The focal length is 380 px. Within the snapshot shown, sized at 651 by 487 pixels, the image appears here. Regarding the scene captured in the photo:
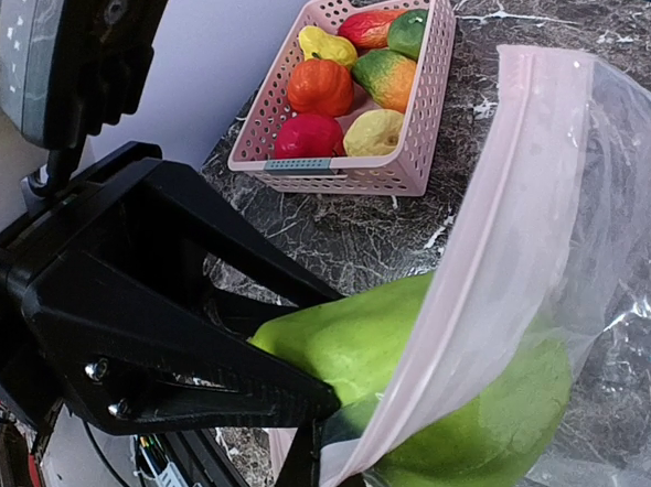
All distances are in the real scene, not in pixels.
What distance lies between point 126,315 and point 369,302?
5.9 cm

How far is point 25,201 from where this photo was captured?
84mm

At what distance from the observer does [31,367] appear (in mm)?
76

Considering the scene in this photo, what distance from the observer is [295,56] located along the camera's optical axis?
45.7 cm

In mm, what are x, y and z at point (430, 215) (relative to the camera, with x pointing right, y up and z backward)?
(98, 26, -341)

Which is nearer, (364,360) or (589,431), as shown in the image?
(364,360)

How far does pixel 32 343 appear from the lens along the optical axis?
0.076 m

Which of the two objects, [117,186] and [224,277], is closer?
[117,186]

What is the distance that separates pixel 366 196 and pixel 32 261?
343mm

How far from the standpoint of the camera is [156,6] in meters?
0.063

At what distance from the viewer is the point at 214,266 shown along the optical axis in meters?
0.483

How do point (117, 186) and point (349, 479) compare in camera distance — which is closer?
point (349, 479)

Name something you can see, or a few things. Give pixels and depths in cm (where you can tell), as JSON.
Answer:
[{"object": "pear", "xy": [363, 342], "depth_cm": 8.8}, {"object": "pale pink zipper strip", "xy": [518, 220]}, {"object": "pink slotted basket", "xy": [418, 143], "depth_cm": 31.8}]

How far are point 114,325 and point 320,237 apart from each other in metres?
0.336

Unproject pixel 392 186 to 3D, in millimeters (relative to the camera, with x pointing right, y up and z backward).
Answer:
(63, 53, -348)

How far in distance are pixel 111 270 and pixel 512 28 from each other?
0.475m

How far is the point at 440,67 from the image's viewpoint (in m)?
0.362

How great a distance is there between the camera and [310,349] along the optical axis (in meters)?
0.092
